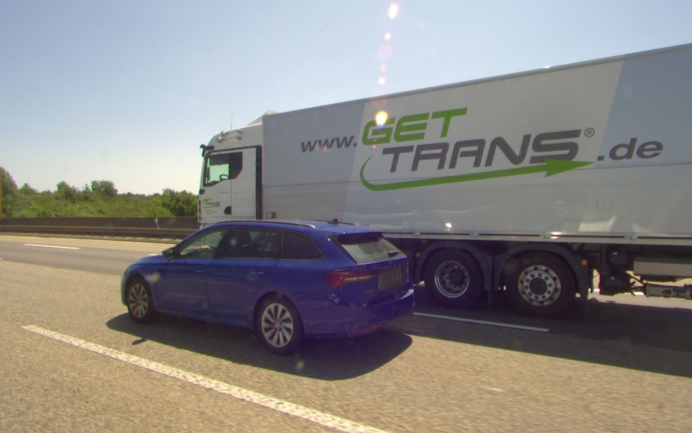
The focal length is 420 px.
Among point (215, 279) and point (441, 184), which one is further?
point (441, 184)

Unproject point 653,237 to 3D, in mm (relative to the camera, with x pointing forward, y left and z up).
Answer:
(5320, -4031, -263)

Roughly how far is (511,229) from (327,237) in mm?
3440

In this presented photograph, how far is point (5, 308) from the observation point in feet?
23.3

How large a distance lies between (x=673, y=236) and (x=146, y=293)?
7.12m

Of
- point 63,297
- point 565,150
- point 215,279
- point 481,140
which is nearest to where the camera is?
point 215,279

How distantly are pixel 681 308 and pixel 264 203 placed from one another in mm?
7983

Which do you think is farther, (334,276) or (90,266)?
(90,266)

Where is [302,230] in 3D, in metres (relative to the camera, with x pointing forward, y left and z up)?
(4.77, 0.49, -0.15)

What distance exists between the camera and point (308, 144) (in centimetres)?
849

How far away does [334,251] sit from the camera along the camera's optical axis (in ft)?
14.5

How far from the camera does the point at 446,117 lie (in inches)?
272

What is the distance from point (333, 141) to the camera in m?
8.03

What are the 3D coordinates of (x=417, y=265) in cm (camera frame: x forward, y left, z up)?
(495, -86, -57)

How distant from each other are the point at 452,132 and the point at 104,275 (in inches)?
372

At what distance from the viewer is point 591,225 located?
19.3 feet

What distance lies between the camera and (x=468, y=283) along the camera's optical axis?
6880 millimetres

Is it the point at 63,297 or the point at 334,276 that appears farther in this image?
the point at 63,297

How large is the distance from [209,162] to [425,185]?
18.5ft

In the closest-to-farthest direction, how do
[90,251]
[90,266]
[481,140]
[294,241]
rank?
[294,241] → [481,140] → [90,266] → [90,251]

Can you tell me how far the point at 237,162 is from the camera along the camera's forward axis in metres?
9.68

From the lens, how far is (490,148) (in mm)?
6496

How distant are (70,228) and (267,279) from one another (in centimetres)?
3297
